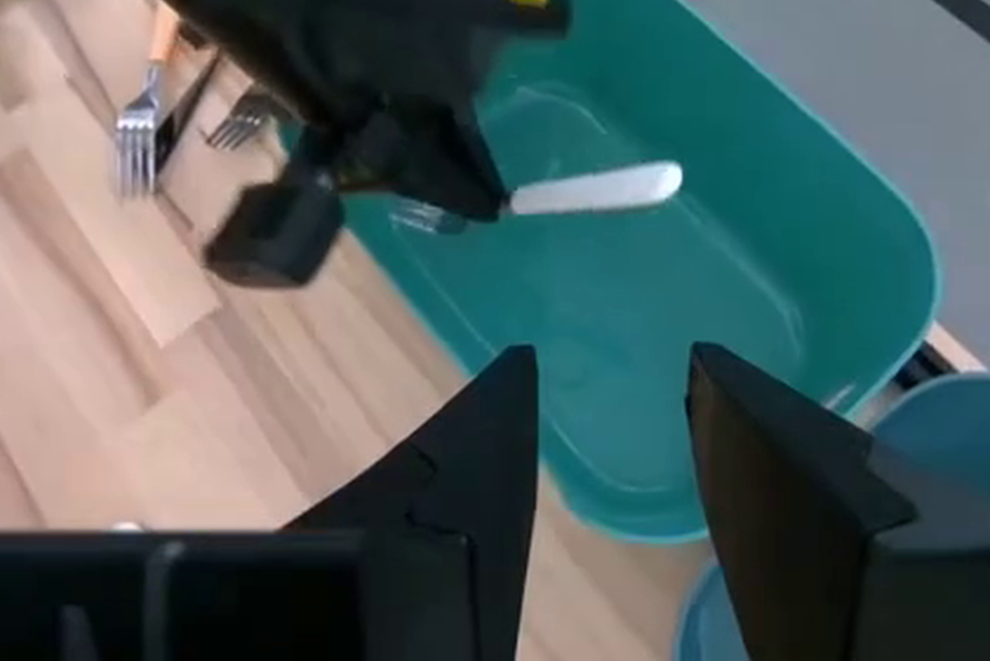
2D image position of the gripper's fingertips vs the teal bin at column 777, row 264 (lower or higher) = lower
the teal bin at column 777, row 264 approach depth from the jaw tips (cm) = 29
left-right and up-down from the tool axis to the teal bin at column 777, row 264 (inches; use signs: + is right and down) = +4, +4
